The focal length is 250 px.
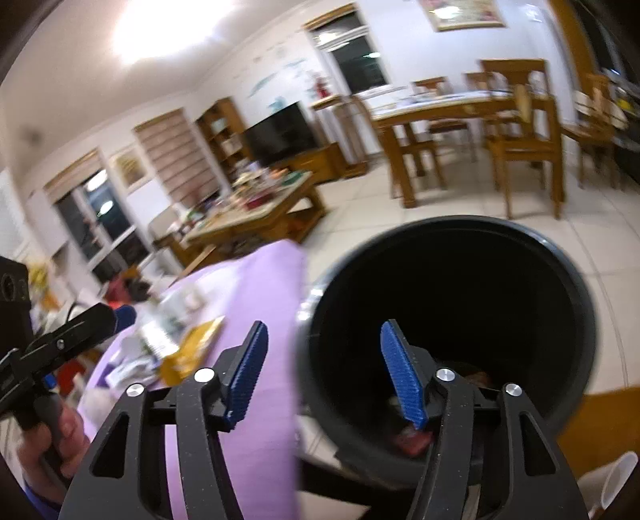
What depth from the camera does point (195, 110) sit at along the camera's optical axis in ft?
12.420

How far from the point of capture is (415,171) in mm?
2639

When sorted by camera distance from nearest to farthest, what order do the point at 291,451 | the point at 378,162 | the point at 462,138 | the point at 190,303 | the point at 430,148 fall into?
the point at 291,451 < the point at 190,303 < the point at 430,148 < the point at 462,138 < the point at 378,162

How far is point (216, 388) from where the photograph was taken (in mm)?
68

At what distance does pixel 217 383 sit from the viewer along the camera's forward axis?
0.069 m

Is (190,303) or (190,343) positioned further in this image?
(190,303)

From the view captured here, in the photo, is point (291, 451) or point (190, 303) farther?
point (190, 303)

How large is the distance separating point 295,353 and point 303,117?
12.349ft

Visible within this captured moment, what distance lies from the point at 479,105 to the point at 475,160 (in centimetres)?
139.6

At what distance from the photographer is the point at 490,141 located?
1.341m

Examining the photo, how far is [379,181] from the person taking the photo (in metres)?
2.824

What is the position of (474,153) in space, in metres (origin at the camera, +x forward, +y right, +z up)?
(2.405, 1.898, 1.441)

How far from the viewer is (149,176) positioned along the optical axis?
10.425ft

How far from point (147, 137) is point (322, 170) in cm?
320.4

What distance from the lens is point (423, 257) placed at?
0.930ft

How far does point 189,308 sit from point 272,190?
1967 mm

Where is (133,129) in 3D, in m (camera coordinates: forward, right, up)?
(2.799, -3.247, 2.388)
